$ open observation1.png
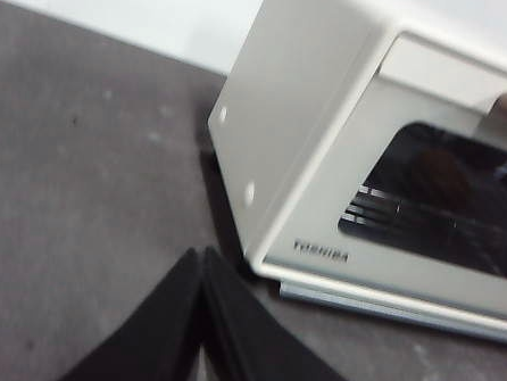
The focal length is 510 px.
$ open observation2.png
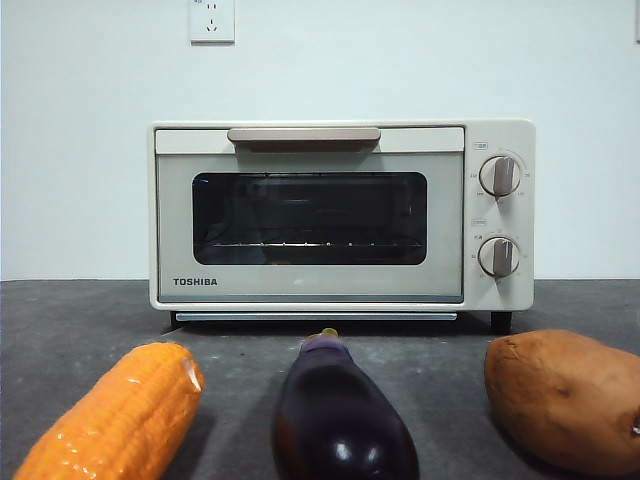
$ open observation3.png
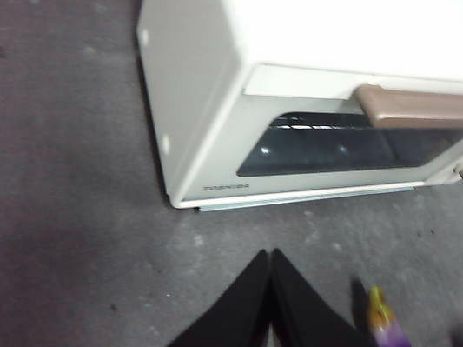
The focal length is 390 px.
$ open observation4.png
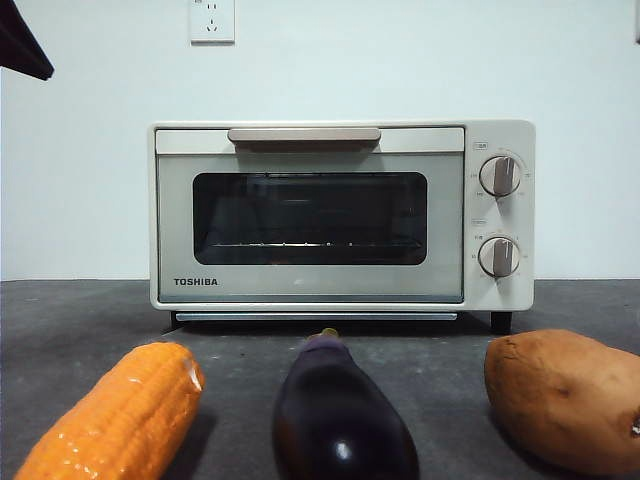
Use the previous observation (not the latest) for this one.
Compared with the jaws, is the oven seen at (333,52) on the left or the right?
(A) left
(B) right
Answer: B
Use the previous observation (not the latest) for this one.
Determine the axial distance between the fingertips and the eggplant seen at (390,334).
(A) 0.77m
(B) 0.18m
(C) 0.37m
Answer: B
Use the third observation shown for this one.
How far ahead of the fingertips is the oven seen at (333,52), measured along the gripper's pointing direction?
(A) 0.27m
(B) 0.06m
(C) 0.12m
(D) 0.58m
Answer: C
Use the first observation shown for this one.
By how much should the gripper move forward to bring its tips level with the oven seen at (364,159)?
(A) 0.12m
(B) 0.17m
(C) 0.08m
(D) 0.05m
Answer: B
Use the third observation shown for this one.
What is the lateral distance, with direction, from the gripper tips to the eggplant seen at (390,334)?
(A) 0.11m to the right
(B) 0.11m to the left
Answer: A
